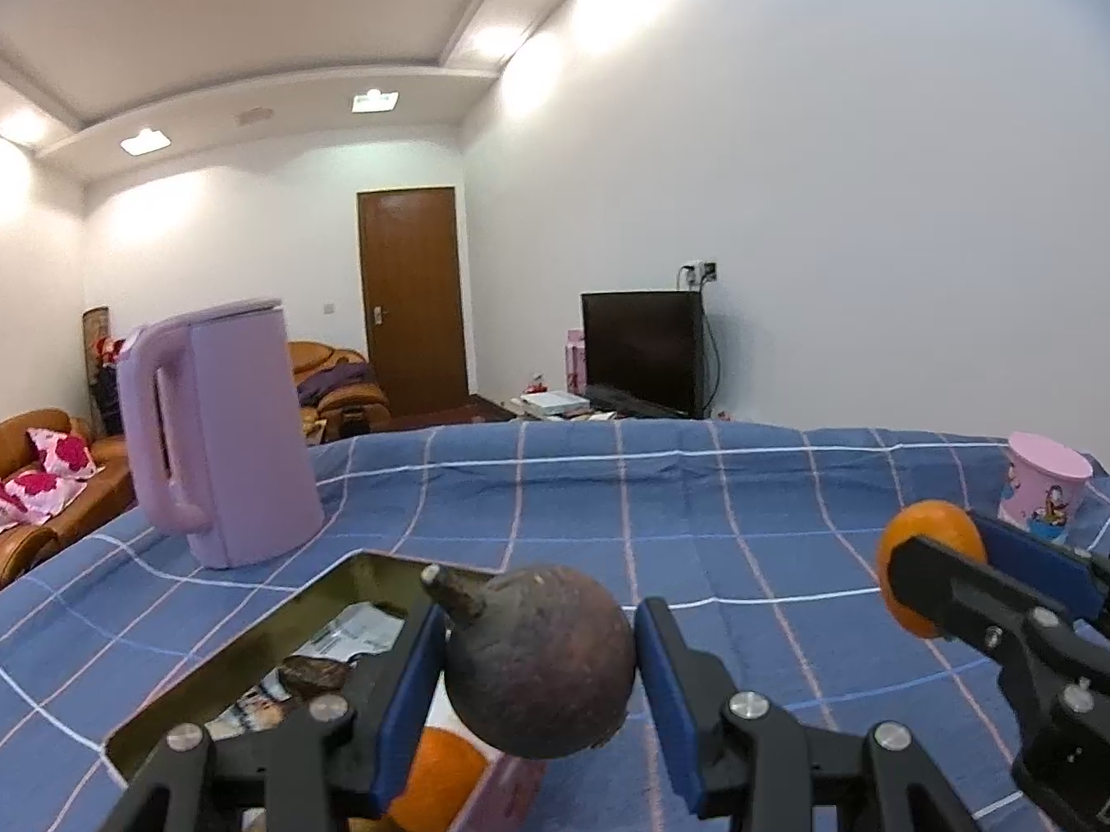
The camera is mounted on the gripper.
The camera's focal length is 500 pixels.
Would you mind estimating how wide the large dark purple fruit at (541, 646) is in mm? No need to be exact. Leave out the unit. 43
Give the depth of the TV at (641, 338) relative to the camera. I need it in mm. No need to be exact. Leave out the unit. 1837
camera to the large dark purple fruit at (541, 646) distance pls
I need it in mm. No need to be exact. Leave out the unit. 100
